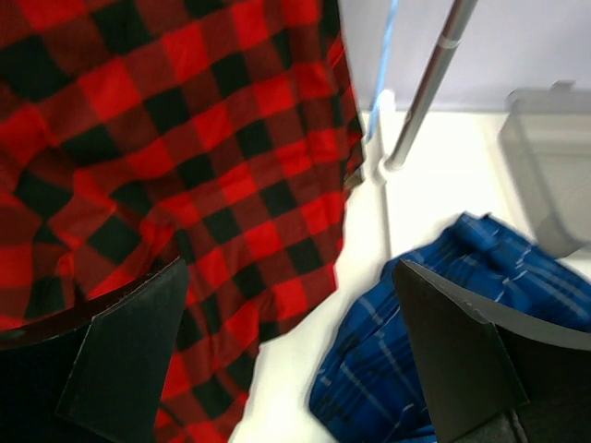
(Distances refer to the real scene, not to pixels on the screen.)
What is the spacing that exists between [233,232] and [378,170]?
27.0 centimetres

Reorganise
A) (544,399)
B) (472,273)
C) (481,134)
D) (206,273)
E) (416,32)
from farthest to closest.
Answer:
(481,134) → (416,32) → (472,273) → (206,273) → (544,399)

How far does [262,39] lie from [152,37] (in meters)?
0.116

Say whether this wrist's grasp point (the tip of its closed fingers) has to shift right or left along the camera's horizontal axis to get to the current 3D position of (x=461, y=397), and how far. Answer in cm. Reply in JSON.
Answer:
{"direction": "right", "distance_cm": 4.5}

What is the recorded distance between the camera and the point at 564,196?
0.612 m

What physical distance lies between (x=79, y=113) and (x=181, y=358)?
0.261m

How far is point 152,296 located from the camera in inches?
4.46

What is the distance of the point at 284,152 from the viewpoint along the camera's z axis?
440mm

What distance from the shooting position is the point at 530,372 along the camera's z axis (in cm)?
6.6

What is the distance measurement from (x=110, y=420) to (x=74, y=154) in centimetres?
28.7

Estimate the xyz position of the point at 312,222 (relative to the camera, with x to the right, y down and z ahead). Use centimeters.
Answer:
(2.0, -0.3, 46.0)

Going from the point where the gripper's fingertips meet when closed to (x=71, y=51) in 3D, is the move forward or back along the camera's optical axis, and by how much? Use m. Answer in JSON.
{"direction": "forward", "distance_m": 0.115}

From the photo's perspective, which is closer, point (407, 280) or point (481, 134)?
point (407, 280)

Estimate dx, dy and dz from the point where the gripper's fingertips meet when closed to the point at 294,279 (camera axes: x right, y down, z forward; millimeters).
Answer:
(-1, 46, 286)

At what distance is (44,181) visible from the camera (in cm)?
29.1

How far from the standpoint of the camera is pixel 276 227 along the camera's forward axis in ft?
1.518

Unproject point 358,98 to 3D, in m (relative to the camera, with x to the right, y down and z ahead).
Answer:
(0.120, -0.245, 0.695)

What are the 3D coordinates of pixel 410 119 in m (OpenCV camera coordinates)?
(0.154, -0.143, 0.487)

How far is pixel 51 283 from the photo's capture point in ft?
1.096

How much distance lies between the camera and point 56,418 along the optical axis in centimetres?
7.0

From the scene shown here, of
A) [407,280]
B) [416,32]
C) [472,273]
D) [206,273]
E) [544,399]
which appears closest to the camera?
[544,399]

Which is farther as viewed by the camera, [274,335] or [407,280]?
[274,335]

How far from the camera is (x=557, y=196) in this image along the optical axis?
0.611 m

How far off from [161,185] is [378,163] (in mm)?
374

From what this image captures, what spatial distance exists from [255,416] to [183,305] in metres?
0.339

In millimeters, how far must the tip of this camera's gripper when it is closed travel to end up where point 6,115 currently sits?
248

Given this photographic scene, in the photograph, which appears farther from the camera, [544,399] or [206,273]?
[206,273]
